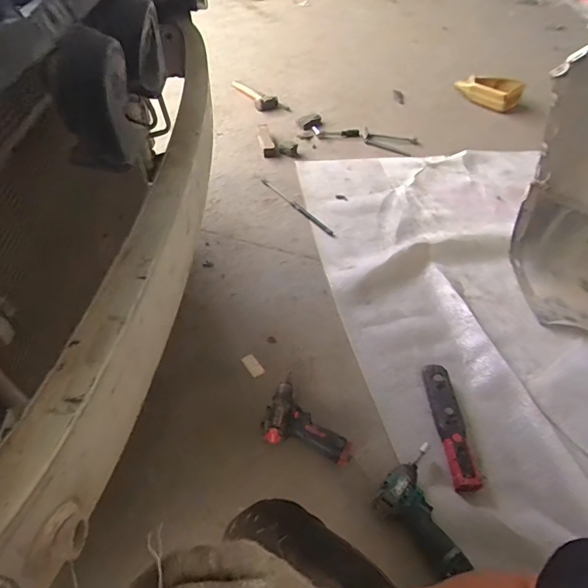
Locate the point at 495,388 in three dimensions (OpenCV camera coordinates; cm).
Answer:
(49.7, 23.2, 103.4)

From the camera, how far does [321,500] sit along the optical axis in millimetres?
865

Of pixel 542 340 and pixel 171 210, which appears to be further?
pixel 542 340

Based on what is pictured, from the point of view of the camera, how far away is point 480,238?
4.834 ft

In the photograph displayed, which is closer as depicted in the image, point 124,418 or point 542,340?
point 124,418

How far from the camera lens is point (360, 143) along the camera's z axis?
6.191 ft

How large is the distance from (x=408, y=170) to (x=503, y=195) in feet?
1.30

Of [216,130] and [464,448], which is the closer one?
[464,448]

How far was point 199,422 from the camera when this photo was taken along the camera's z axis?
3.216ft

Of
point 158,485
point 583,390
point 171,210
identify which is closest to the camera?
point 171,210

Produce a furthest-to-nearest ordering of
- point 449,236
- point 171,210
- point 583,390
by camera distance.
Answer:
point 449,236, point 583,390, point 171,210

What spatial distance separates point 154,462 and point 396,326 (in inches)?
27.98

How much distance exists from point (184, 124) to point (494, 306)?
1.06m

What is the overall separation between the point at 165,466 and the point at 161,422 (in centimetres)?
10.1

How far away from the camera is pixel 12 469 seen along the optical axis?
28.1 cm

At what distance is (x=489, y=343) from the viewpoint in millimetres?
1104

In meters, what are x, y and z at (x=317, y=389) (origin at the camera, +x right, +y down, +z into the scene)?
(0.057, 0.235, 1.031)

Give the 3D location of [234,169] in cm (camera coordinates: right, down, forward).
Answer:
(-23.9, -49.7, 168.1)

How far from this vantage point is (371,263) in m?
1.34

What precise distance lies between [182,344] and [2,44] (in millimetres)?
919

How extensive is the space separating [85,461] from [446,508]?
76.1 centimetres

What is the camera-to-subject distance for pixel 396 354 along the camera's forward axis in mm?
1132

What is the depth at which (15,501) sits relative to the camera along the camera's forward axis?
27.0cm
